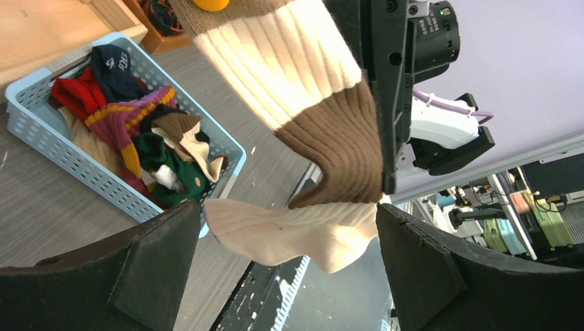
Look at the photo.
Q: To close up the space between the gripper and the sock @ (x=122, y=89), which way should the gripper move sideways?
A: left
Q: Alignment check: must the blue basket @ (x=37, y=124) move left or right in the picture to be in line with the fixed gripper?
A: right
